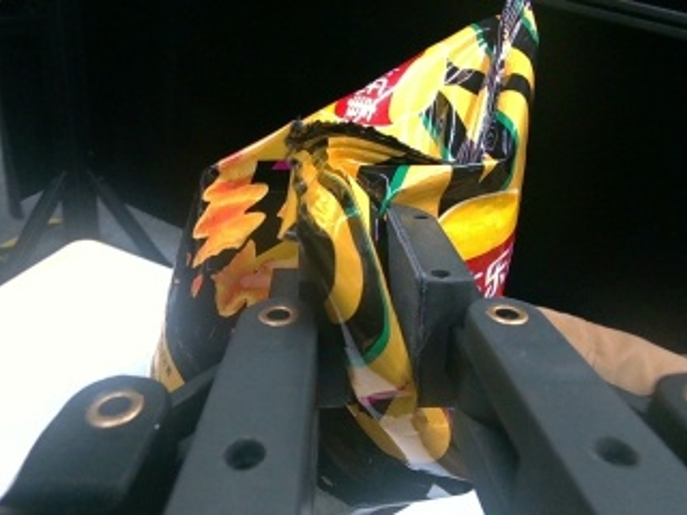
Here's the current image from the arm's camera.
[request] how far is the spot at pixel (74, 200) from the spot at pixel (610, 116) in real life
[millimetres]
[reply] 1434 millimetres
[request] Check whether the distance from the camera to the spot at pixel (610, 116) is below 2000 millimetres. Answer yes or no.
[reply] yes
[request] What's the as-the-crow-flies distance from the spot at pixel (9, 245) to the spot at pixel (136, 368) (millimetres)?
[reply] 1353 millimetres
